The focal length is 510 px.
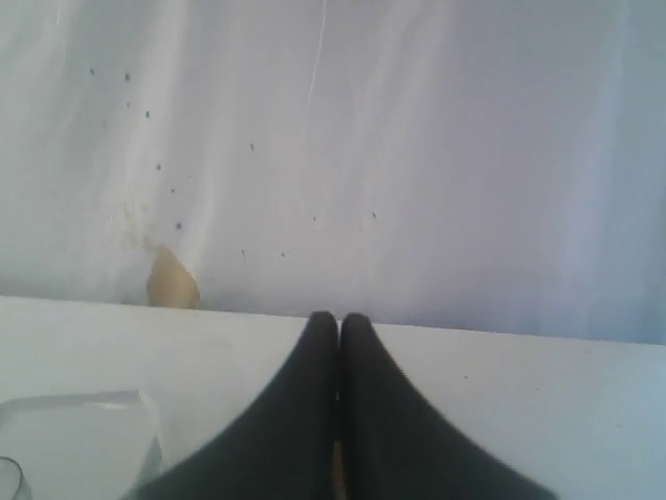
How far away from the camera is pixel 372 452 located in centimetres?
6.5

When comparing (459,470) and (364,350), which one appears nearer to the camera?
(459,470)

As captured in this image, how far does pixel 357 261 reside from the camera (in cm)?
80.6

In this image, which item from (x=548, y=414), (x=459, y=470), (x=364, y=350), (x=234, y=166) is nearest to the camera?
(x=459, y=470)

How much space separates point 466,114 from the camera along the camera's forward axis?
68.7 cm

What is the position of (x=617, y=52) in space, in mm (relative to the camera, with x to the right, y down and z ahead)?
(342, -208, 619)

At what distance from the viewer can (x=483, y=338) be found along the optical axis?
729 mm

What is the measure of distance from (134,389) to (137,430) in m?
0.092

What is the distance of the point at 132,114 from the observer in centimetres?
81.8

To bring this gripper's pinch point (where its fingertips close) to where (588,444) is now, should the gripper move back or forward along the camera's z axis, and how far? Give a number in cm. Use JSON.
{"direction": "forward", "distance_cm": 40.9}

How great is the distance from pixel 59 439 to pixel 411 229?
53.9 cm

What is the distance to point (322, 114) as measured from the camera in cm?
73.8

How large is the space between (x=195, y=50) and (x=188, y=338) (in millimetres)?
445

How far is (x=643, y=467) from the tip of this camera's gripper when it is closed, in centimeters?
51.6

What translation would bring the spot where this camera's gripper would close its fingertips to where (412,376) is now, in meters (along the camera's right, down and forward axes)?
(0.103, 0.160, 0.546)

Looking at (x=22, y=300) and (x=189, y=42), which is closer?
(x=189, y=42)

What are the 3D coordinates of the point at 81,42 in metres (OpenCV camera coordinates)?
(-0.385, -0.284, 0.797)

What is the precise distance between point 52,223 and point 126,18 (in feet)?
1.320

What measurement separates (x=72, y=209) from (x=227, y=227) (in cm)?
29.6

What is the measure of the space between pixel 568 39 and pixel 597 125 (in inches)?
4.48

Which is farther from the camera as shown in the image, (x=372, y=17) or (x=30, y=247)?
(x=30, y=247)

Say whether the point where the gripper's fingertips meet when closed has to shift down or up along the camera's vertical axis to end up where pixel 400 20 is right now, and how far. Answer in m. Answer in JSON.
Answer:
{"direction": "up", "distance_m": 0.301}

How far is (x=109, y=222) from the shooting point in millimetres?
901

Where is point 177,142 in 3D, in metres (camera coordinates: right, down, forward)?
(-0.244, -0.134, 0.814)

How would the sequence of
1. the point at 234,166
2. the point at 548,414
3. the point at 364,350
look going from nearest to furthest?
the point at 364,350 < the point at 548,414 < the point at 234,166

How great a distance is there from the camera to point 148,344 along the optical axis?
83.2cm

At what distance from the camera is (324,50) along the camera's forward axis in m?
0.705
